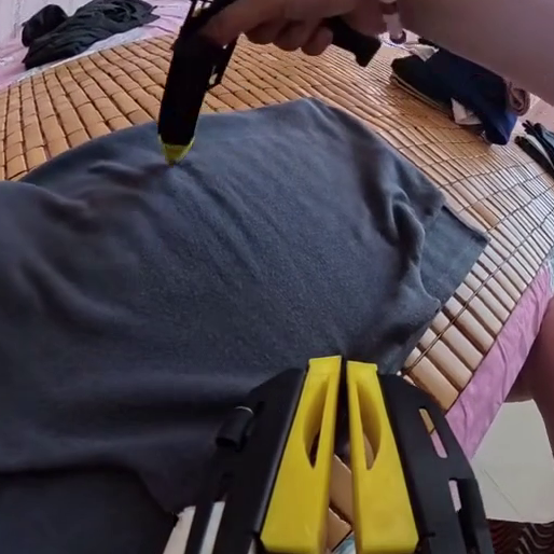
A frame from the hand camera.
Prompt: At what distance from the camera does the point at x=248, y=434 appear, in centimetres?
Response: 8.1

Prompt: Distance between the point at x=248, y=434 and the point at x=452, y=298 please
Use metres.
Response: 0.193

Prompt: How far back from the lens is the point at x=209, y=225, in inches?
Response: 8.0

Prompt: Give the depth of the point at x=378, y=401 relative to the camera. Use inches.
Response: 3.4

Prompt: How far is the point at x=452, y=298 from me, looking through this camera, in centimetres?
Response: 20.6

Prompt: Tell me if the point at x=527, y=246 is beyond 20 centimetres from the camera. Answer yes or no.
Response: yes

